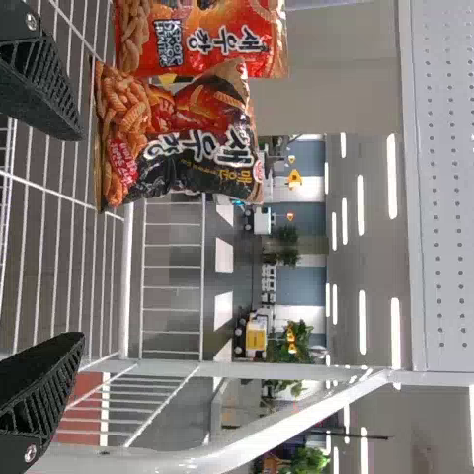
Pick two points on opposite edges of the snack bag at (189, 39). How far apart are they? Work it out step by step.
True size ≈ 20.2 cm
Opposite edges: (116, 39), (285, 39)
Size in pixels = 285 - 116 = 169 px
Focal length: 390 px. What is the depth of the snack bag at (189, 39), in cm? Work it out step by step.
Depth = focal length * true size / size in pixels = 390 * 20.2 / 169 = 46.6 cm
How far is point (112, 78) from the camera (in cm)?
41.1
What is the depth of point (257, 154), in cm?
43.3
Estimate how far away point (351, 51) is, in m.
1.500
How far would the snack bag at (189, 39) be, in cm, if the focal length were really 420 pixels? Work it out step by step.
Depth = focal length * true size / size in pixels = 420 * 20.2 / 169 = 50.2 cm
